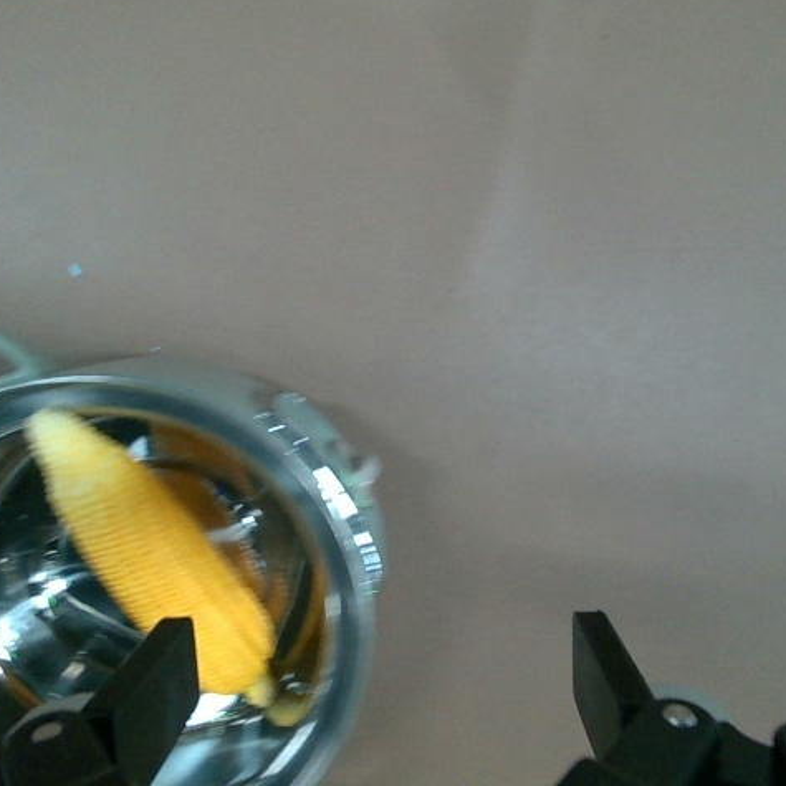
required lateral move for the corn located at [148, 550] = left
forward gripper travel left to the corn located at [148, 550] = 11 cm
